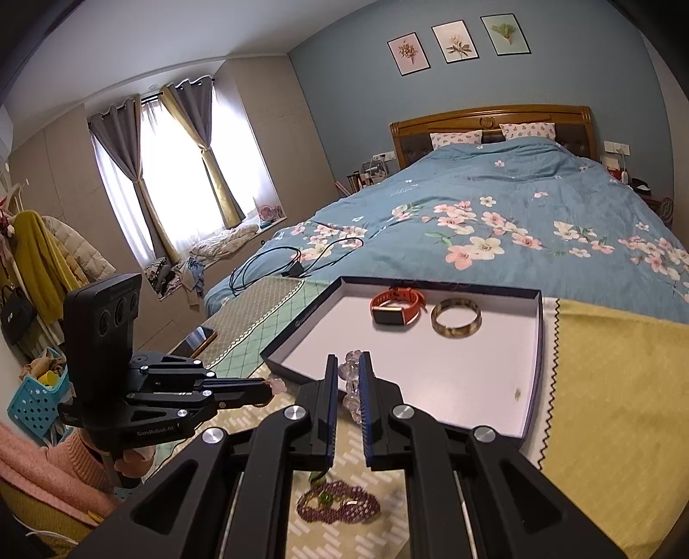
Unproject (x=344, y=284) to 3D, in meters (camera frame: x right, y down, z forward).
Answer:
(-0.002, -0.021, 0.431)

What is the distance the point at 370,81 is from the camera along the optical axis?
1905 mm

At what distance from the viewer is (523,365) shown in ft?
0.704

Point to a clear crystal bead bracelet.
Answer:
[351,389]

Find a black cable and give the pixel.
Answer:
(291,259)

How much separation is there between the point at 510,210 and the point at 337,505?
91.0 cm

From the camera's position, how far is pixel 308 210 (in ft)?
9.041

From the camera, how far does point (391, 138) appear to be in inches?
86.74

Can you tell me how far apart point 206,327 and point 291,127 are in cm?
270.0

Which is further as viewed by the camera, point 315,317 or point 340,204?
point 340,204

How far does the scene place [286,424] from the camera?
0.073m

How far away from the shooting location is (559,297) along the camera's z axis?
1.152 feet

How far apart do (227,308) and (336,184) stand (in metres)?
2.765

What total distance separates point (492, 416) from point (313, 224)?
1.180 metres

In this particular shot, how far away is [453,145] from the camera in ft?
5.401

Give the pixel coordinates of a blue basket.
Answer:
(37, 396)

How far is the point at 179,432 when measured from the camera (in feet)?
0.410

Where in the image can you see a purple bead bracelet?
(340, 505)

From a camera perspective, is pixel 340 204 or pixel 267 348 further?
pixel 340 204

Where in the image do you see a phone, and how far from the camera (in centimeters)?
(196, 340), 45.1 centimeters

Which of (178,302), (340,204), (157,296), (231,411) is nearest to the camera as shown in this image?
(231,411)

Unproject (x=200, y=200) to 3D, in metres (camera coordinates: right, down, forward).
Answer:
(-1.441, -0.964, 2.206)
